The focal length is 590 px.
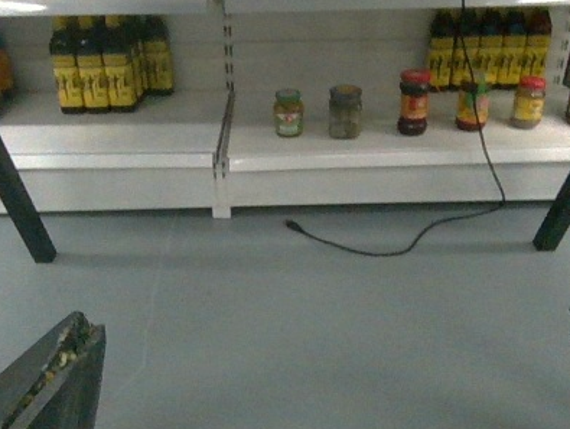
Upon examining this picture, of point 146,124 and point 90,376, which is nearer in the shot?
point 90,376

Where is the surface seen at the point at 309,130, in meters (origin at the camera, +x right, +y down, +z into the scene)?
(0.054, -0.197, 1.350)

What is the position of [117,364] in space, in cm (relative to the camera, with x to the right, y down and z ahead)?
(-27.7, 24.7, 96.3)

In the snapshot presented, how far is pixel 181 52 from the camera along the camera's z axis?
1520 mm

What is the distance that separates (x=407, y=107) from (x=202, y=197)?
0.49 m

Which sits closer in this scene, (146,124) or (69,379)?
(69,379)

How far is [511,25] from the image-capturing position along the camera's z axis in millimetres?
1475

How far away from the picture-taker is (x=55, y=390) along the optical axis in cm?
8.5

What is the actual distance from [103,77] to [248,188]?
1.462 feet

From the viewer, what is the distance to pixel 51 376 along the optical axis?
84mm

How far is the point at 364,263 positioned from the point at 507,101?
62.5 cm

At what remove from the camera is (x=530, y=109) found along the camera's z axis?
130.5cm

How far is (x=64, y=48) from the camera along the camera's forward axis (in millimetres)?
1330

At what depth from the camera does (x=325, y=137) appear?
1316 millimetres

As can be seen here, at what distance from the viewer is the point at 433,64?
1.49 m

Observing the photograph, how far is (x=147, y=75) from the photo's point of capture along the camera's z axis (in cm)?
148.8

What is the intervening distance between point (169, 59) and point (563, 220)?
1.00 meters

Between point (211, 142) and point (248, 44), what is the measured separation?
0.37m

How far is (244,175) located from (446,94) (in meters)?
0.62

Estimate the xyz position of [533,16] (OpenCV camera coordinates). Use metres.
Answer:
(0.633, -0.508, 1.470)
